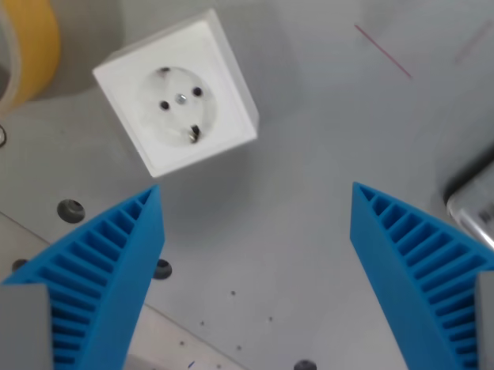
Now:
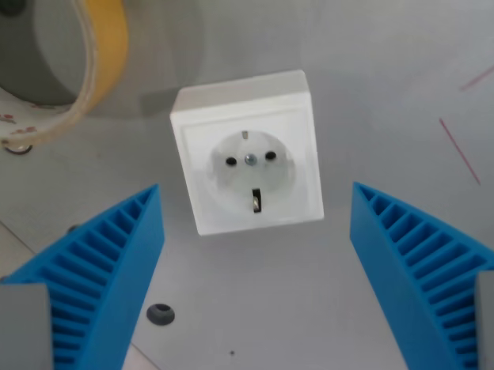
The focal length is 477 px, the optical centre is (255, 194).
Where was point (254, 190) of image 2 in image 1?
[192, 127]
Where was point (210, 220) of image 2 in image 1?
[160, 162]
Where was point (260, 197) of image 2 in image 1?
[199, 131]
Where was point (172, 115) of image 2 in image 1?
[95, 72]
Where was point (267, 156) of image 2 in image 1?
[195, 93]
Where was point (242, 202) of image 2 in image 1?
[181, 139]
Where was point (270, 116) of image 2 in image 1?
[178, 52]
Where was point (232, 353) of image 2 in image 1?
[233, 293]
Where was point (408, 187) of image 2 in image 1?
[345, 97]
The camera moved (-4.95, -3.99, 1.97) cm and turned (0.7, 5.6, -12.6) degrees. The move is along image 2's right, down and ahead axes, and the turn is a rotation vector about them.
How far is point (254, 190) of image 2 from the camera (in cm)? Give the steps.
In image 1: (192, 127)
Lens distortion: small
Without the rotation = (192, 127) rotated by (-0.7, -5.6, 12.6) degrees = (160, 114)
Parallax in x = 160 - 254 = -94 px
Pixels from centre = 160 - 255 = -95 px
Depth = (focal length * move right - pixels from centre * move ahead) / parallax = (477 * (-4.95) - (-95) * 1.97) / (-94) = (-2361.15 - (-187.15)) / (-94) = -2174 / (-94) = 23.1 cm
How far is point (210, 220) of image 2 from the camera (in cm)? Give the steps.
In image 1: (160, 162)
Lens distortion: small
Without the rotation = (160, 162) rotated by (-0.7, -5.6, 12.6) degrees = (120, 142)
Parallax in x = 120 - 210 = -90 px
Pixels from centre = 120 - 255 = -135 px
Depth = (focal length * move right - pixels from centre * move ahead) / parallax = (477 * (-4.95) - (-135) * 1.97) / (-90) = (-2361.15 - (-265.95)) / (-90) = -2095.2 / (-90) = 23.3 cm
